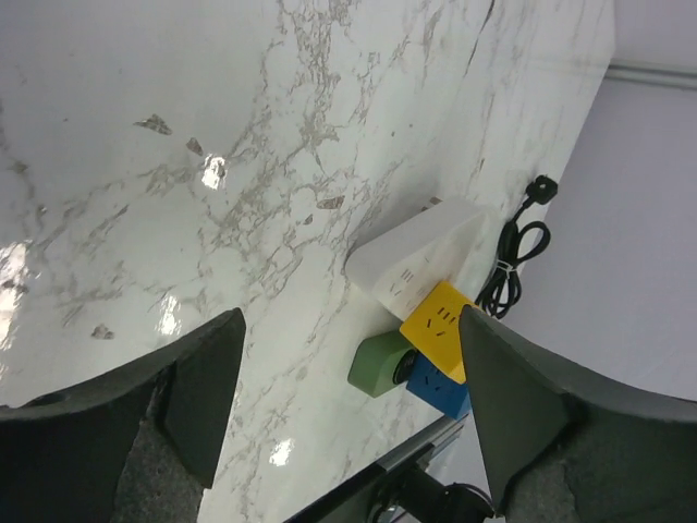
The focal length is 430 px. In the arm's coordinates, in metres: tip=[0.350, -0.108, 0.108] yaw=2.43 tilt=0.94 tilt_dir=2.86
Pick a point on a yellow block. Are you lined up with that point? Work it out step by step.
Yellow block: at (431, 329)
Spot straight below the gripper: (191, 237)
Offset right in the image ≈ 0.164 m
Offset up in the image ≈ -0.136 m
Image right, in the arm's axes = (cos(yaw), sin(yaw)) = (cos(2.43), sin(2.43)) = (-0.757, 0.653)
Image up, in the arm's axes = (-sin(yaw), cos(yaw)) = (-0.653, -0.757)
Move = offset right × image right + offset up × image up = 0.164 × (-0.757, 0.653) + (-0.136) × (-0.653, -0.757) = (-0.035, 0.210) m
Target = tip + move = (0.350, -0.108) + (-0.035, 0.210) = (0.315, 0.102) m
Distance to move = √((-0.035)² + 0.210²) = 0.213 m
Lined up (within 0.02 m)? 0.213 ≥ 0.02, so no
